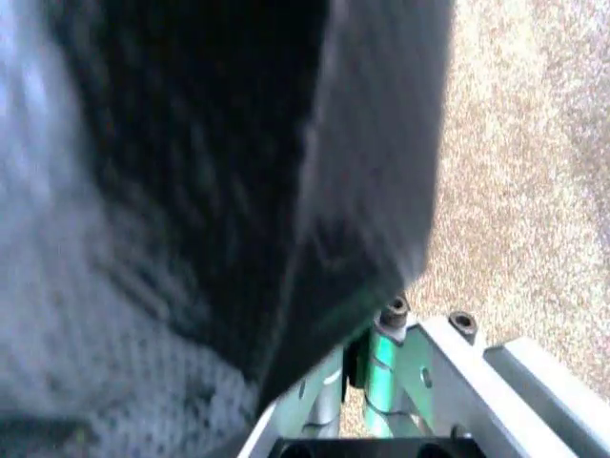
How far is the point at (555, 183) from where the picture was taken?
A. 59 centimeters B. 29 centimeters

B.

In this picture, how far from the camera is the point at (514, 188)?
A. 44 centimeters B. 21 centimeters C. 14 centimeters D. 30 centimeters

D.

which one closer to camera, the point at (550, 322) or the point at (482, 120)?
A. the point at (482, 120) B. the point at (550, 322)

B.

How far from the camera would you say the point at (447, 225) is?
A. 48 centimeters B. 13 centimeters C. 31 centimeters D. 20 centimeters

C.

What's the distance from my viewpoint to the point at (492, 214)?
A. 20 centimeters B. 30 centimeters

B.

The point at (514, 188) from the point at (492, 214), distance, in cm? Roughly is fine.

3 centimeters.

